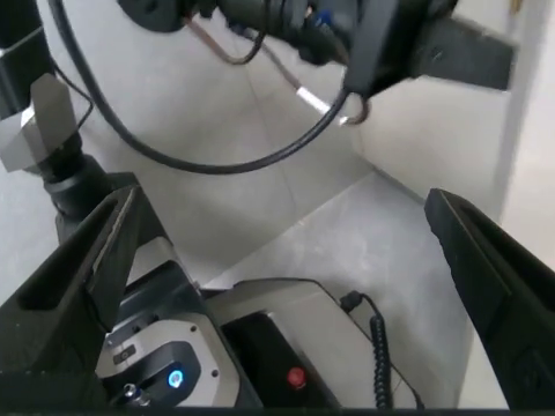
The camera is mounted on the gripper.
Question: distance from camera to the pale floor tiles seen at <355, 266>?
Answer: Approx. 934 mm

Question: In the actual world, pixel <212, 124> is how far from the pale floor tiles seen at <355, 266>?
Answer: Approx. 481 mm

Question: whether pixel <313, 398> is farther from the viewer than pixel <24, 150>
Answer: Yes

Question: When you look at this picture and think about how far things are from the camera, which would you say is nearer, pixel <212, 124> or pixel <29, 149>?
Answer: Pixel <29, 149>

Question: What's the range from the camera to pixel <96, 43>?
Answer: Approx. 643 mm

Question: What's the z-distance of pixel <66, 168> from the camera?
Answer: Approx. 506 mm

Question: How far away from the viewer does pixel <302, 289> sit?
Answer: Approx. 691 mm

